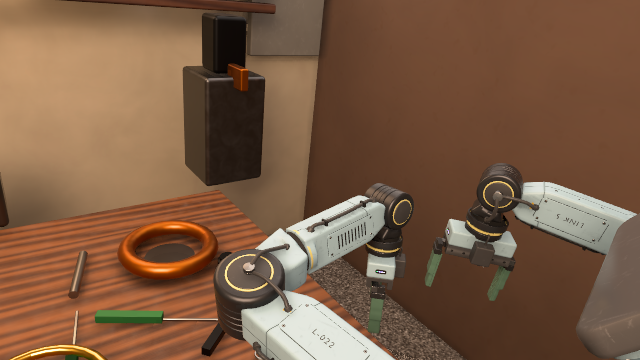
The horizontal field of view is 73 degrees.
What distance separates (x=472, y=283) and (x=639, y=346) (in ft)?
6.509

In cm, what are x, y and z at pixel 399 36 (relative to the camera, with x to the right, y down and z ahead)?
(41.9, -75.7, 229.2)

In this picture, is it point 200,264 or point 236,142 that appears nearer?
point 200,264

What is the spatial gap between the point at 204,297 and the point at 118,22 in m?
1.500

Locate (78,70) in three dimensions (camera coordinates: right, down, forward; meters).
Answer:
(-1.165, -0.528, 2.097)

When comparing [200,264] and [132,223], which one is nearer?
[200,264]

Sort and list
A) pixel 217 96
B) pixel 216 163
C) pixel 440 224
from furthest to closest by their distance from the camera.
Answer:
pixel 440 224, pixel 216 163, pixel 217 96

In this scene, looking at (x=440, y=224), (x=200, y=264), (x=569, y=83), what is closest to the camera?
(x=200, y=264)

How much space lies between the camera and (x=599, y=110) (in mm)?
1585

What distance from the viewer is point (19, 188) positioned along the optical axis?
2.140m

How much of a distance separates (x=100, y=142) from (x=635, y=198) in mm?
2401

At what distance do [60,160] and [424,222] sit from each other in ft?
6.289

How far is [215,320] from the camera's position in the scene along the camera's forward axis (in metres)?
1.266

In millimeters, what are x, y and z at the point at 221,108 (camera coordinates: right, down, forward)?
(-443, -322, 1956)

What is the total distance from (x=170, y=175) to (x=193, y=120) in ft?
2.131

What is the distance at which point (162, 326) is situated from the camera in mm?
1231

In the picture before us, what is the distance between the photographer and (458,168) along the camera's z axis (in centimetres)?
212.6

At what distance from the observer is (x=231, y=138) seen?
6.706ft

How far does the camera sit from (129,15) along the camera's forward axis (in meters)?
2.135

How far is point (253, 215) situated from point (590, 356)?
2.092m

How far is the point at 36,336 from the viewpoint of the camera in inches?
45.45

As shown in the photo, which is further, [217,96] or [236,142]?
[236,142]

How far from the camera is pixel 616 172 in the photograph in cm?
157.3
